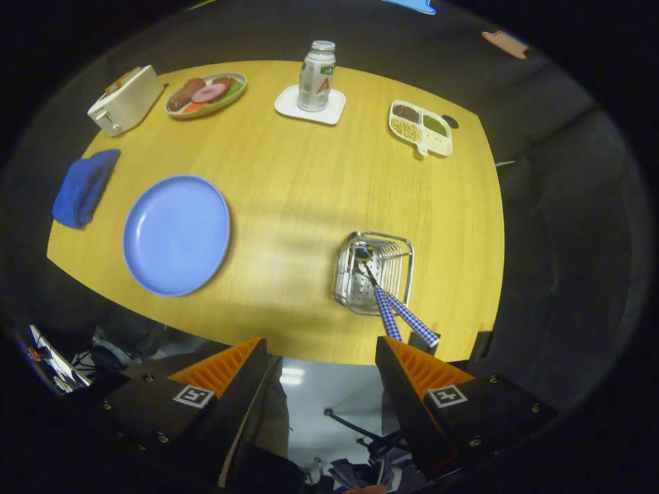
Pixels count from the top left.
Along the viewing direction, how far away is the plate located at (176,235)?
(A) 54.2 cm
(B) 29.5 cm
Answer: B
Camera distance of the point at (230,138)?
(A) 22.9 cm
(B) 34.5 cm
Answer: B
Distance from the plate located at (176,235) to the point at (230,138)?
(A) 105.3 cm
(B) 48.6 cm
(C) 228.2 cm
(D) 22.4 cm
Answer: D
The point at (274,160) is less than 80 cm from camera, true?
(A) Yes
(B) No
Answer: A
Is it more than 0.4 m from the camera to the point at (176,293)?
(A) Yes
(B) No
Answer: B
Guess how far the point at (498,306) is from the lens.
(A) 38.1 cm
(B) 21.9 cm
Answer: A
